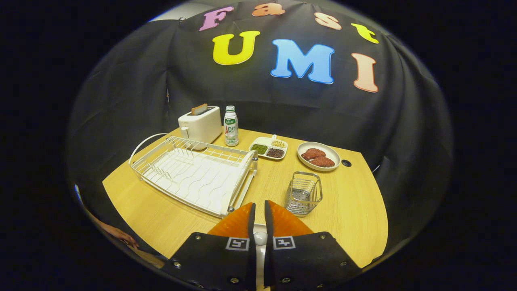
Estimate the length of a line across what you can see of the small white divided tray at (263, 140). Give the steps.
True size: about 15.6 cm
Opposite edges: (253, 141), (286, 150)
Size in pixels = sqrt((286 - 253)^2 + (150 - 141)^2) = 34 px
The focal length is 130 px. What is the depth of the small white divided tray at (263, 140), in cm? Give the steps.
Distance from the camera = focal length * true size / size in pixels = 130 * 15.6 / 34 = 59.6 cm
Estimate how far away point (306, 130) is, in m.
0.721
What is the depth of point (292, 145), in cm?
61.8
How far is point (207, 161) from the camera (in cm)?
45.1
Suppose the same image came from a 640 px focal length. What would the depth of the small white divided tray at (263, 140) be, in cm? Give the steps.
Distance from the camera = focal length * true size / size in pixels = 640 * 15.6 / 34 = 293.6 cm
